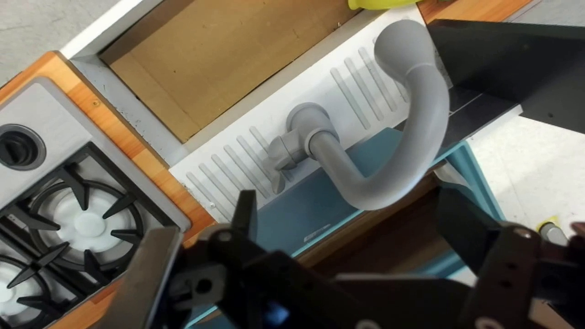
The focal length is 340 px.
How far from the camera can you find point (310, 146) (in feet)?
1.007

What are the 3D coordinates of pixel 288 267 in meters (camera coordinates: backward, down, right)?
(-0.090, 0.028, -0.001)

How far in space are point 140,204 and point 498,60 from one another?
38.6cm

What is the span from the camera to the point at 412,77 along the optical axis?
20.5cm

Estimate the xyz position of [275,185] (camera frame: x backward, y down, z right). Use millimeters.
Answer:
(-324, 20, -16)

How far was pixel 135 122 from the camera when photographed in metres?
0.397

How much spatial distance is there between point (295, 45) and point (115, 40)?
8.95 inches

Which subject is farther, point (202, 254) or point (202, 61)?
point (202, 61)

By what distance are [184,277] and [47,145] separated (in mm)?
334

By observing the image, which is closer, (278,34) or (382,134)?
(382,134)

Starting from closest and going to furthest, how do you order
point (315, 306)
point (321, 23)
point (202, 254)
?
point (315, 306) → point (202, 254) → point (321, 23)

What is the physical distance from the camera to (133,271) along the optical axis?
95 millimetres

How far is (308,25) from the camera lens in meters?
0.452

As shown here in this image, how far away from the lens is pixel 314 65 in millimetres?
374

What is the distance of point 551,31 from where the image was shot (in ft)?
0.735

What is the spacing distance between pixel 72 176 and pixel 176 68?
0.182 m

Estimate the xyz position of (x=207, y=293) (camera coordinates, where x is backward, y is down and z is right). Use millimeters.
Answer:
(-114, 44, -29)

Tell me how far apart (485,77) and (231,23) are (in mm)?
301

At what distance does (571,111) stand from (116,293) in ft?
1.022

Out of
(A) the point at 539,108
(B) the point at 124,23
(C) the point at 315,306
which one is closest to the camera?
(C) the point at 315,306

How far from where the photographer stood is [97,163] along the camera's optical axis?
0.364 meters

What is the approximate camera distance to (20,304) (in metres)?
0.400

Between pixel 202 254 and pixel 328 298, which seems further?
pixel 202 254
